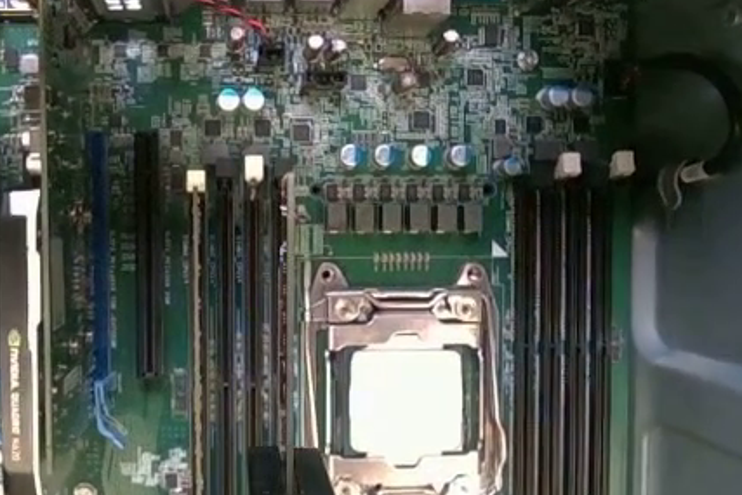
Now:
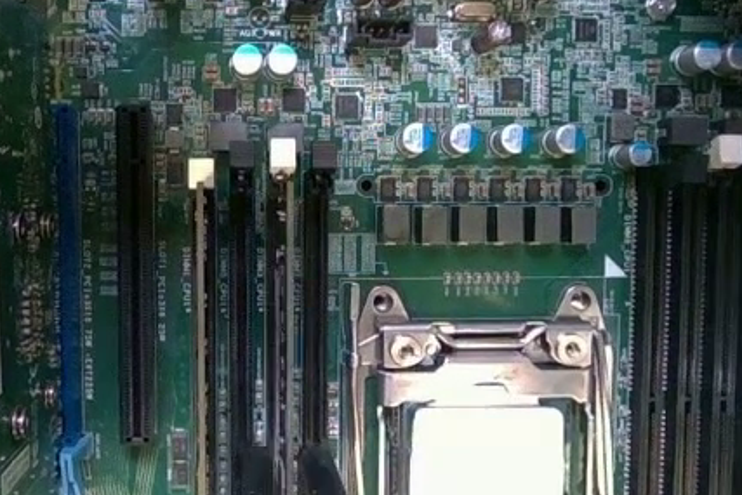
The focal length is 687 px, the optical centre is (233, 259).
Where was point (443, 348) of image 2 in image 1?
[373, 308]
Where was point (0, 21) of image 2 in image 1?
[64, 79]
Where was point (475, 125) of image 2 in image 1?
[394, 146]
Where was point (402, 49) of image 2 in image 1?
[341, 91]
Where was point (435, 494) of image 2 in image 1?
[367, 414]
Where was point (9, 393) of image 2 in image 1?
[68, 326]
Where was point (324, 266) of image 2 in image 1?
[285, 249]
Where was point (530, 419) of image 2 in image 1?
[437, 359]
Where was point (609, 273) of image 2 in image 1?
[495, 254]
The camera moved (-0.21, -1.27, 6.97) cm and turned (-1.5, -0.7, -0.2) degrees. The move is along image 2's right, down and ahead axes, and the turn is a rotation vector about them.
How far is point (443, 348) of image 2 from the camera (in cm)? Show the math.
Same point in image 1: (373, 308)
Lens distortion: small
Without the rotation = (373, 308) rotated by (1.5, 0.7, 0.2) degrees = (381, 291)
Shift in x = 381 - 443 = -62 px
Pixels from centre = 381 - 233 = 148 px
Depth = (focal length * move right - pixels from centre * move ahead) / shift = (687 * (-0.21) - 148 * 6.97) / (-62) = (-144.27 - 1031.56) / (-62) = -1175.83 / (-62) = 19.0 cm
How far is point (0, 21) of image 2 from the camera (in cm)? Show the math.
Same point in image 1: (64, 79)
Lens distortion: small
Without the rotation = (64, 79) rotated by (1.5, 0.7, 0.2) degrees = (72, 60)
Shift in x = 72 - 0 = 72 px
Pixels from centre = 72 - 233 = -161 px
Depth = (focal length * move right - pixels from centre * move ahead) / shift = (687 * (-0.21) - (-161) * 6.97) / 72 = (-144.27 - (-1122.17)) / 72 = 977.9 / 72 = 13.6 cm
